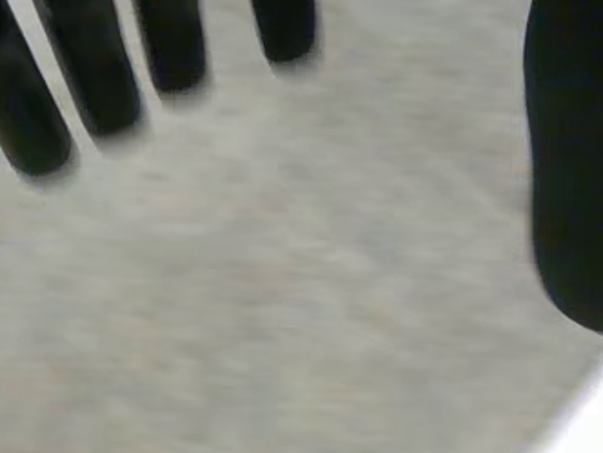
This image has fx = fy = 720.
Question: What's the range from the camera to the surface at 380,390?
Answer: 478 millimetres or so.

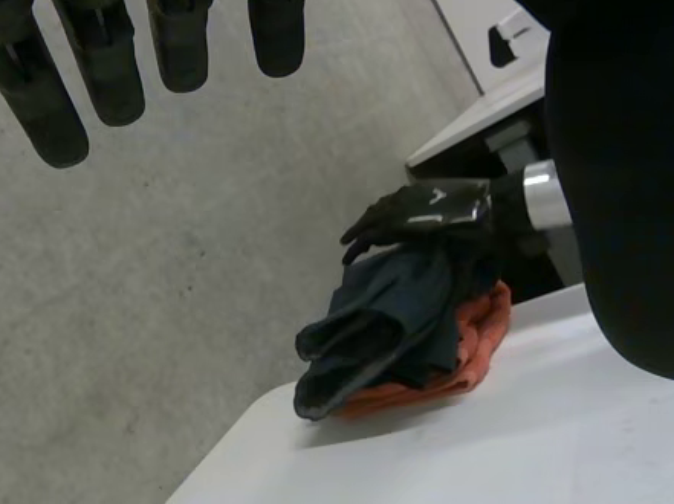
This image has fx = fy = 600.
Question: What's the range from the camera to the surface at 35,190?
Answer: 783 millimetres or so.

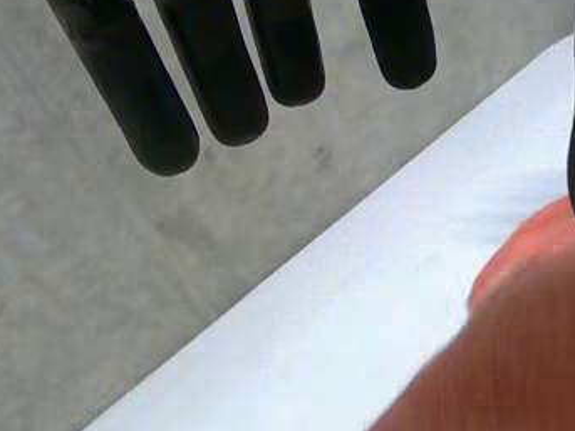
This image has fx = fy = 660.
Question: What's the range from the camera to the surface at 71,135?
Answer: 676 millimetres or so.

